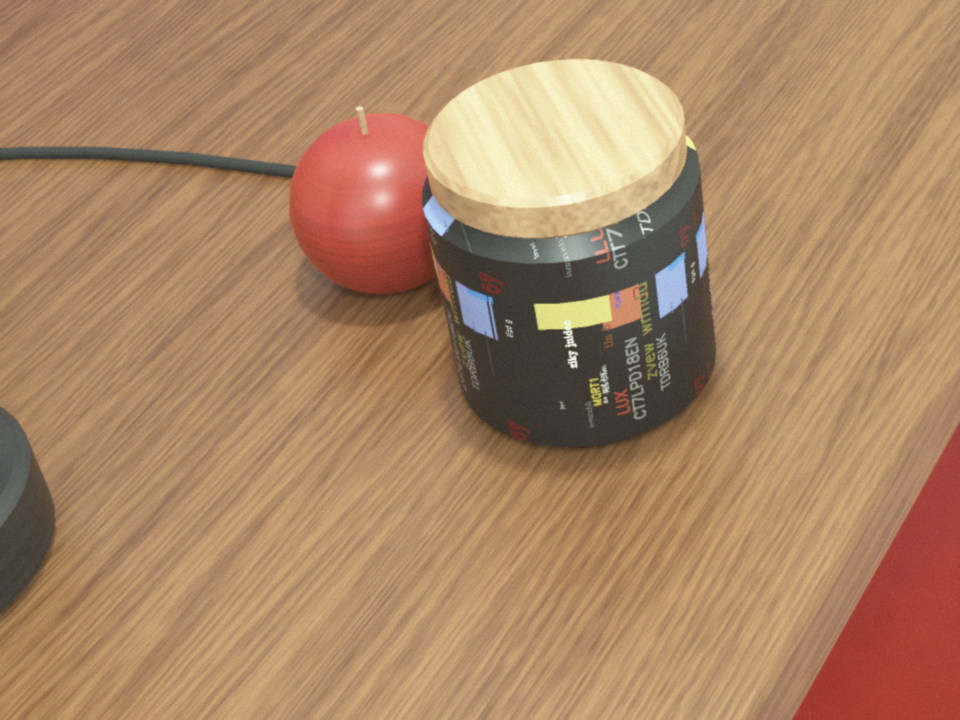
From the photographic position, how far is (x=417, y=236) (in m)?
0.64

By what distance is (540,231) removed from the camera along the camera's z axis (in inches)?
21.19

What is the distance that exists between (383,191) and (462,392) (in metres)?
0.08

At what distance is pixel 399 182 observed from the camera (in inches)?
25.07

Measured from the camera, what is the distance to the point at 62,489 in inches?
24.42

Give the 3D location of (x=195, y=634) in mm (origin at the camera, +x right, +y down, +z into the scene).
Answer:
(-88, 85, 558)

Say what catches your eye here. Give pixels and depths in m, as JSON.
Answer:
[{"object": "jar", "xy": [571, 251], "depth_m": 0.540}]

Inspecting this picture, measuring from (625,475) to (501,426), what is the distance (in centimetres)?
4.5

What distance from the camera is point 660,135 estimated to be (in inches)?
21.59

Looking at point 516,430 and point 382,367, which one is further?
point 382,367

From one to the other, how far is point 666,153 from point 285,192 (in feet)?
0.79

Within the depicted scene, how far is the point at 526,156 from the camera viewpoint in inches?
21.67

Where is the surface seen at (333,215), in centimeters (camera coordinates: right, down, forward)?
(-5.2, -5.1, 63.9)

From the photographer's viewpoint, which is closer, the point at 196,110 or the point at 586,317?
the point at 586,317

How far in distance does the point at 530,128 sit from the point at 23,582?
0.22m

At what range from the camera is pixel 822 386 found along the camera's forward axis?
0.60 meters

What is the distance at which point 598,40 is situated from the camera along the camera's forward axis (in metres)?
0.80
